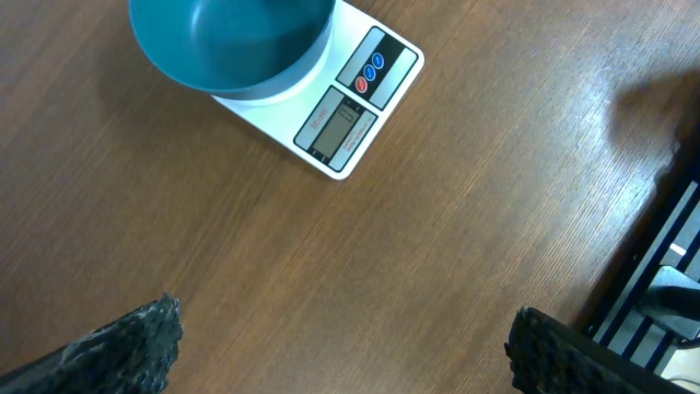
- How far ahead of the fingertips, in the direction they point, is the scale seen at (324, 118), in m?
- 0.270 meters
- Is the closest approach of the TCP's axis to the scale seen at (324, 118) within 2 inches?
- yes
